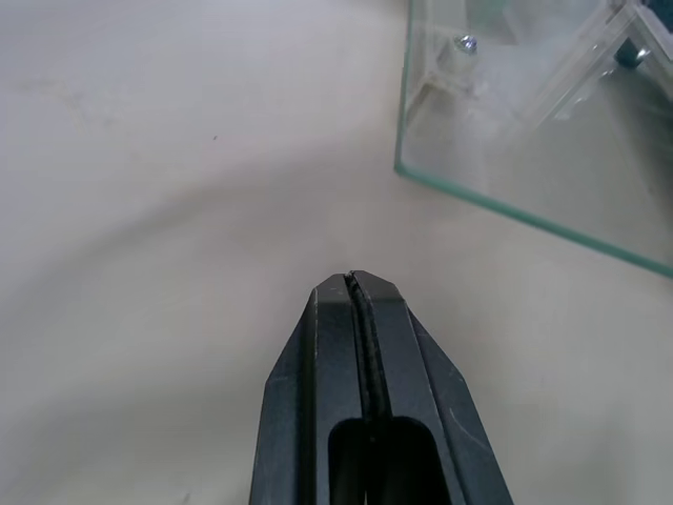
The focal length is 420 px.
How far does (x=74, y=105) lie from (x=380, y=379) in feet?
0.434

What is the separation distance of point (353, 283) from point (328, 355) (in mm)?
23

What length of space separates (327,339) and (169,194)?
0.258ft

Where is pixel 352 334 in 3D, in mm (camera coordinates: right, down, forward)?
(4, 14, 69)

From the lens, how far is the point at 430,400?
2.38 inches

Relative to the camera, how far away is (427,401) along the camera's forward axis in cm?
6.0

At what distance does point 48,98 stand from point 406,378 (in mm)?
141

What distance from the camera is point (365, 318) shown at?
7.2 cm

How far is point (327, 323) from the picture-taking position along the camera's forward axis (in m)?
0.070

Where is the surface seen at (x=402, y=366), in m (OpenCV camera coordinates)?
(0.011, 0.018, 0.064)

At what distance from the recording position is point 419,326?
0.073 m

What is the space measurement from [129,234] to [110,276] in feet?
0.043

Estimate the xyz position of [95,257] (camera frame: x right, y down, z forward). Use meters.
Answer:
(-0.061, 0.001, 0.107)

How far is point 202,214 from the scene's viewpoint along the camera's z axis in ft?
0.395

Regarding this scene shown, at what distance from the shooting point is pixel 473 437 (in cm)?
5.8

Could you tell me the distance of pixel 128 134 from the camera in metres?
0.131

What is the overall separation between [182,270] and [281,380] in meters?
0.058

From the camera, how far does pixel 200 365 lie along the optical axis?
98 mm
